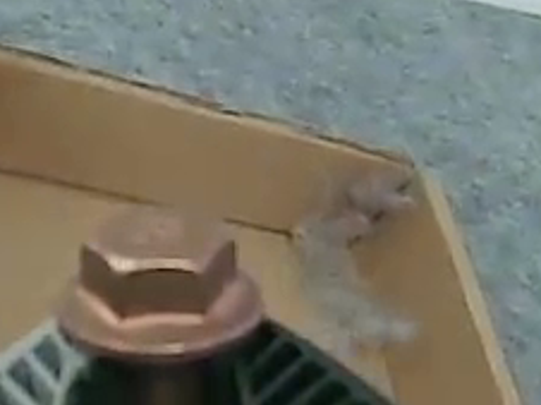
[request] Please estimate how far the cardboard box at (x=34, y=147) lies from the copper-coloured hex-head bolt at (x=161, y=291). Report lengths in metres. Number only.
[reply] 0.210
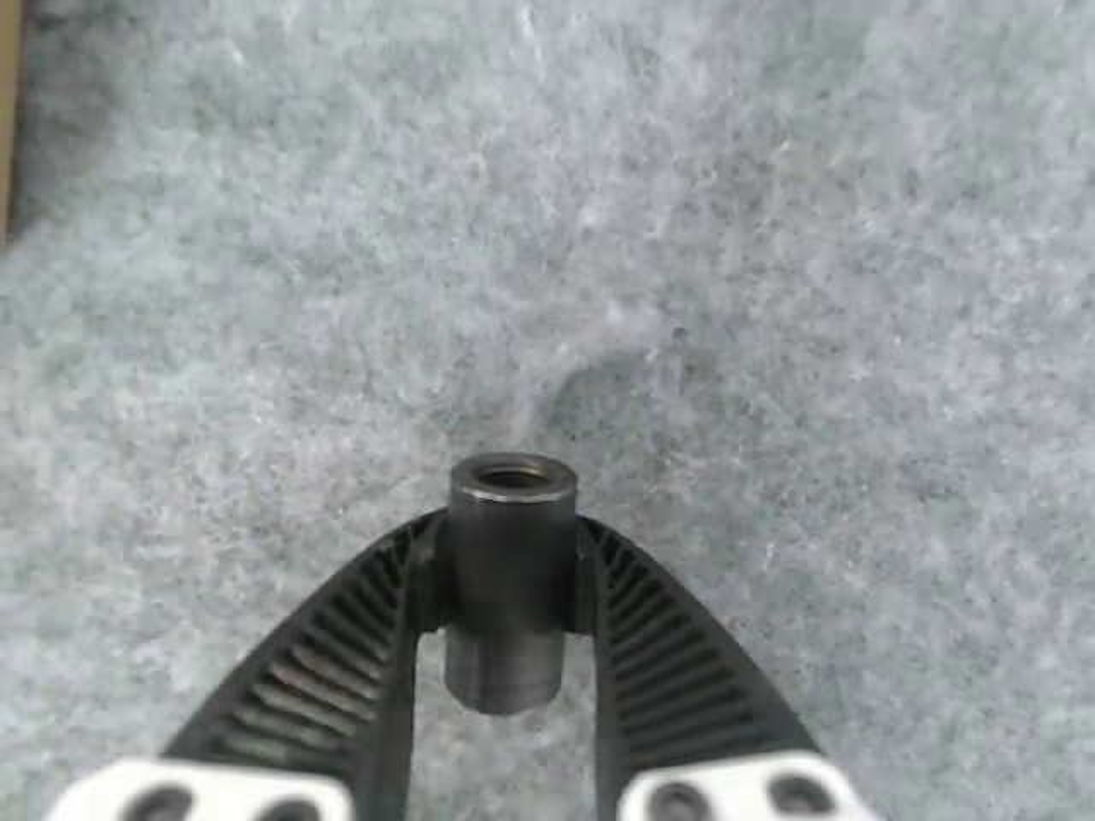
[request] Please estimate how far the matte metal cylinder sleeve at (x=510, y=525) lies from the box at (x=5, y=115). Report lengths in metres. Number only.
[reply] 0.102
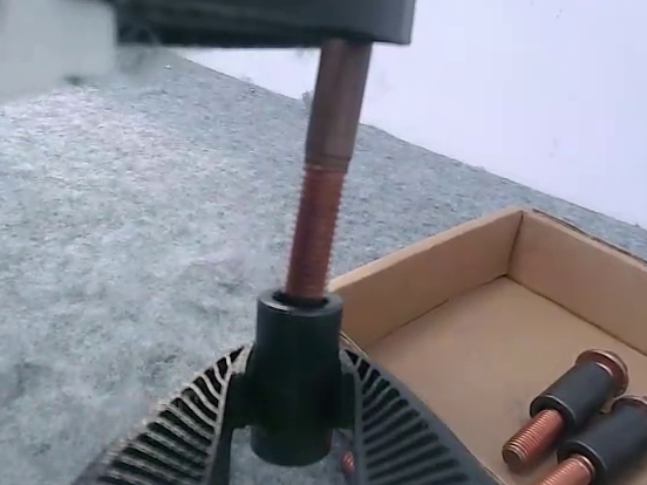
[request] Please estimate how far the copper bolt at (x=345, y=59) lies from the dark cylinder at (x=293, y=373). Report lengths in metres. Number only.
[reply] 0.060
